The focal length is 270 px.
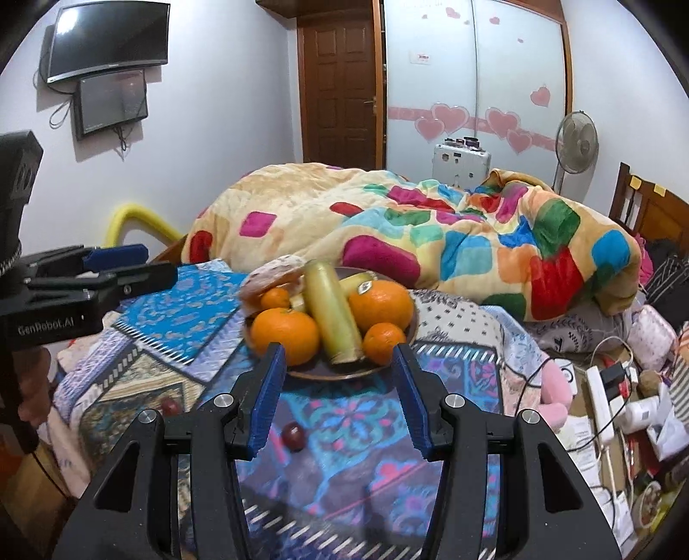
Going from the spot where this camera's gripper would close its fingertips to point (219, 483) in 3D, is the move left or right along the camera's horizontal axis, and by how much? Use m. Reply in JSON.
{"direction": "left", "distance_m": 0.028}

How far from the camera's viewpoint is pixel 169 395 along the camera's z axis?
8.52 inches

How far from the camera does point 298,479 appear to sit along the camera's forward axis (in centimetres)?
15.9

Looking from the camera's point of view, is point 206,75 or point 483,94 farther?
point 483,94

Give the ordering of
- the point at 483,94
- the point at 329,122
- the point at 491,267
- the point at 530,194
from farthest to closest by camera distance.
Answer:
1. the point at 329,122
2. the point at 483,94
3. the point at 530,194
4. the point at 491,267

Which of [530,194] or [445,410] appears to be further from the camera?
[530,194]

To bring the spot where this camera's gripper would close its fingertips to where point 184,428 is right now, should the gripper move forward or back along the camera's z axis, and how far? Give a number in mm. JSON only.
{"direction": "back", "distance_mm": 66}

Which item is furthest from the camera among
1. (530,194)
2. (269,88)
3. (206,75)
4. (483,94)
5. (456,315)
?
(269,88)

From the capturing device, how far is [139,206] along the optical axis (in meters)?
1.03

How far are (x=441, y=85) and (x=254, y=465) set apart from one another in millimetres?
2176

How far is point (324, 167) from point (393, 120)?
113.0 cm

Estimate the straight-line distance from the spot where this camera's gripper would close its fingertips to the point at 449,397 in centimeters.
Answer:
6.5

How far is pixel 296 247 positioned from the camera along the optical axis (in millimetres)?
577

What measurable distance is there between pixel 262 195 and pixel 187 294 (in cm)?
45.3

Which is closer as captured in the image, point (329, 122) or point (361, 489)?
point (361, 489)

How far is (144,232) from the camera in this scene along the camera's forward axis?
112.1 cm

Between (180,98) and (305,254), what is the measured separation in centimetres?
144.7

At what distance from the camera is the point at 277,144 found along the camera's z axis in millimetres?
2279

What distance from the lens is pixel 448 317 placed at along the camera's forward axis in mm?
296

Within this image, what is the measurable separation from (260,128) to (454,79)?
5.365 feet

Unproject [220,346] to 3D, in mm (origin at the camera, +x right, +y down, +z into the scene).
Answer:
(-133, 70, 279)

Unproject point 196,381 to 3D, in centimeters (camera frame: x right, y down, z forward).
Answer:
(-14.5, 9.8, 23.6)

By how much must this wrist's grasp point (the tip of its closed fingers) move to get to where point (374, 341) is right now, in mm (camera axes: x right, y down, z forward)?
(31, 10, 92)

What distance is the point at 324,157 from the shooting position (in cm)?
259.7

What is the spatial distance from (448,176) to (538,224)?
109.9 centimetres

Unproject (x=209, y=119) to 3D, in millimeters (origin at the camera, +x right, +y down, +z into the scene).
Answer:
(-844, -1109, 1373)

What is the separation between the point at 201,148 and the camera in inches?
54.94
